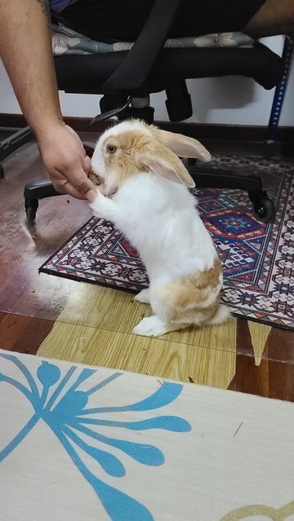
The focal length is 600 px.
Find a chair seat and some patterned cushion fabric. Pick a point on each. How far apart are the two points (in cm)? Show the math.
Chair seat: pixel (169, 68), depth ≈ 113.0 cm
Patterned cushion fabric: pixel (92, 46), depth ≈ 119.4 cm
Offset across the image ≈ 16.4 cm
Depth offset = 119.4 - 113.0 = 6.4 cm
Straight-line distance = sqrt(offset across the image^2 + depth offset^2) = sqrt(16.4^2 + 6.4^2) = 17.6 cm
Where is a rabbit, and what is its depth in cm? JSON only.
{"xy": [160, 222], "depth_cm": 101.1}
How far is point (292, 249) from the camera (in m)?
1.31
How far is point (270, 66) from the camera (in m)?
1.17
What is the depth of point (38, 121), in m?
0.97
